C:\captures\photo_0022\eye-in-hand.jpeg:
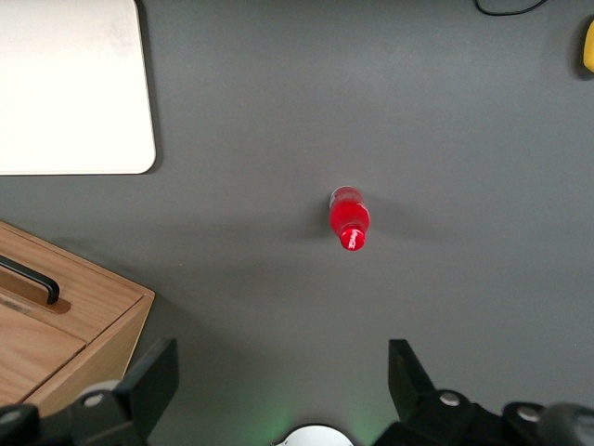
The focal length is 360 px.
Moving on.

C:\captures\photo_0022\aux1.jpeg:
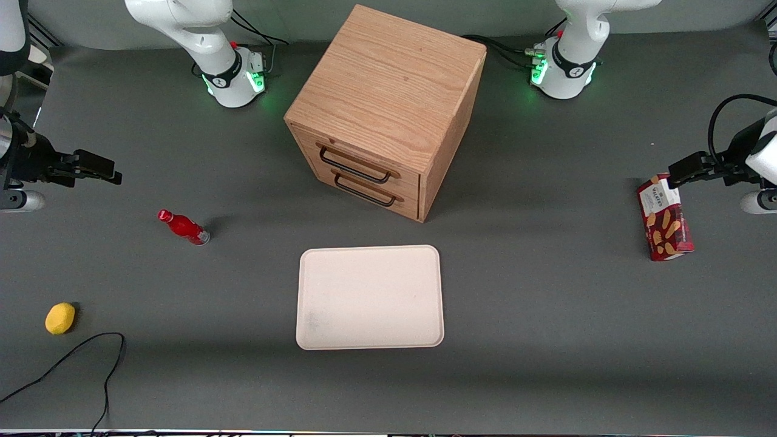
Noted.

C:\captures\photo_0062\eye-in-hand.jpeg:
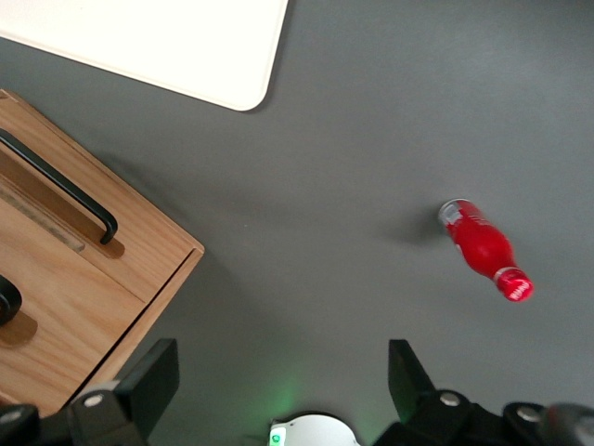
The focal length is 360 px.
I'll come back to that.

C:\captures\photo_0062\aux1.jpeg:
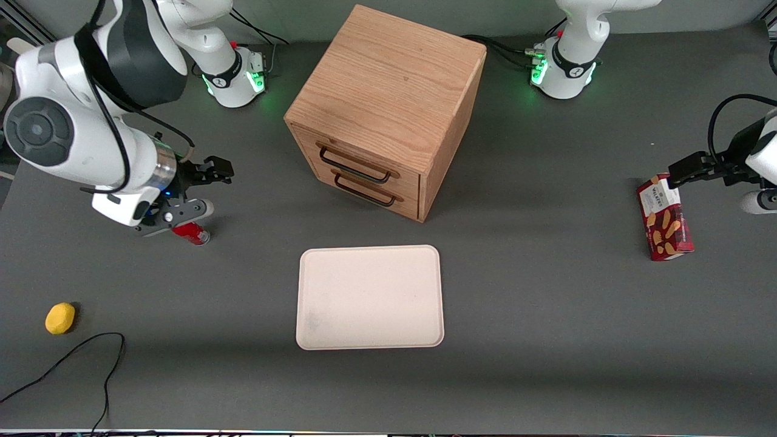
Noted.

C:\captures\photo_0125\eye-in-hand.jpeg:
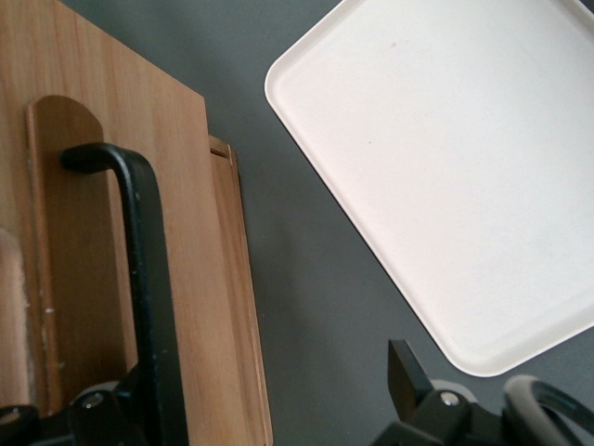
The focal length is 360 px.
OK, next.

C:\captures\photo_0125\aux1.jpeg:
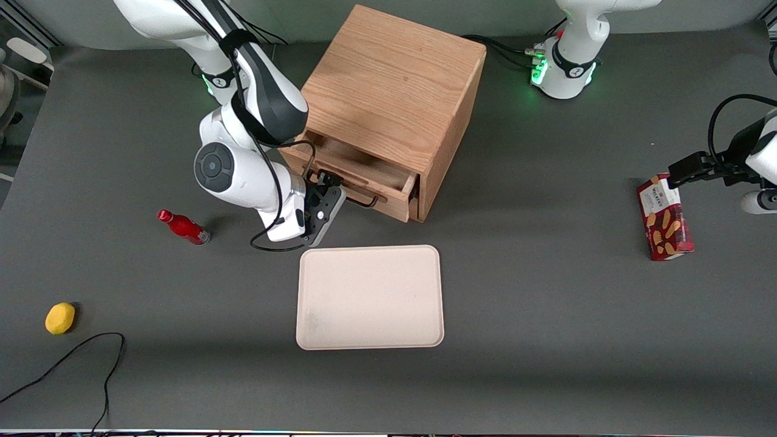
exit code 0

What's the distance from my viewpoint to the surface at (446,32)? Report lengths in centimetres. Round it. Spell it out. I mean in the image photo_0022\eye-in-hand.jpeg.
Fifty centimetres.
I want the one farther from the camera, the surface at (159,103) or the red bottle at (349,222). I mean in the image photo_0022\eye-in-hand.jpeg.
The surface at (159,103).
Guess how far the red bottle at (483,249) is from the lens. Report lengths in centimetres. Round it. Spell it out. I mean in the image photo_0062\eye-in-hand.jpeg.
Thirty-eight centimetres.
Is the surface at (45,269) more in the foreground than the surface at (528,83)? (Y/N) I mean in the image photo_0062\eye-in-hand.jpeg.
Y.
